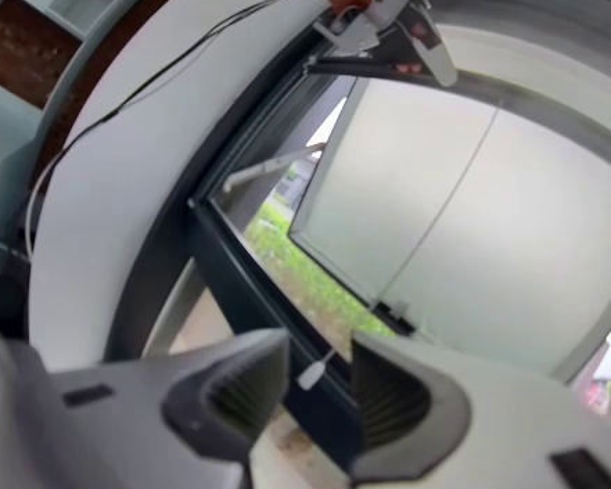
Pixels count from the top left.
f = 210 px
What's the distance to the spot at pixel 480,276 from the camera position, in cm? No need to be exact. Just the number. 35
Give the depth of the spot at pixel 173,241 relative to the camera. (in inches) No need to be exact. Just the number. 18
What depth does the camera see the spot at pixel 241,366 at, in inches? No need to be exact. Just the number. 3
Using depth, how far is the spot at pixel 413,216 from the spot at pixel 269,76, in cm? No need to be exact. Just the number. 46
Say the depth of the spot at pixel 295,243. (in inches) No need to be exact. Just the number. 25
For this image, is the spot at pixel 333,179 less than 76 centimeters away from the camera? Yes
